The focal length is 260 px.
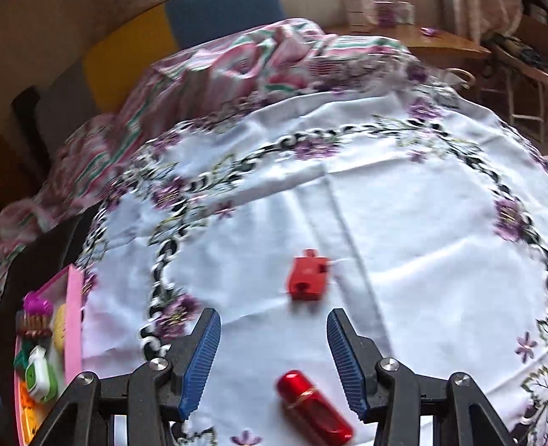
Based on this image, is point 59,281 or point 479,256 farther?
point 59,281

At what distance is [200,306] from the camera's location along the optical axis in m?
0.249

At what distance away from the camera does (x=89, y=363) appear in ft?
0.731

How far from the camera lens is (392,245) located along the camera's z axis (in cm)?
23.7

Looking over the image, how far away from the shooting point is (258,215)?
307mm

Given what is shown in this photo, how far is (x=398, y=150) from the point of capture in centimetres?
31.6

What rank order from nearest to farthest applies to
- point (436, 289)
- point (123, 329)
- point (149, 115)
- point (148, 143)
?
point (436, 289) → point (123, 329) → point (148, 143) → point (149, 115)

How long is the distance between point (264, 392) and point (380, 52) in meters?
0.537

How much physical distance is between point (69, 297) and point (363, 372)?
368mm

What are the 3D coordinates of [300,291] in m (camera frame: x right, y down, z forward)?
(0.024, 0.060, 0.220)

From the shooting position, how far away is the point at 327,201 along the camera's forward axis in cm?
29.2

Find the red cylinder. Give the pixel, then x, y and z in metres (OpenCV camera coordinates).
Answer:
[314, 410], at (0.029, 0.129, 0.144)

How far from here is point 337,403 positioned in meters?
0.160

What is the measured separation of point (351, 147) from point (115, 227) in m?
0.387

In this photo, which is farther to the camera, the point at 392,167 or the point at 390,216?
the point at 392,167

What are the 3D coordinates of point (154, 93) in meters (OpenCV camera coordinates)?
(-0.326, -0.362, 0.595)

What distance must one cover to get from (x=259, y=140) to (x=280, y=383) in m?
0.346

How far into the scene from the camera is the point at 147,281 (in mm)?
287
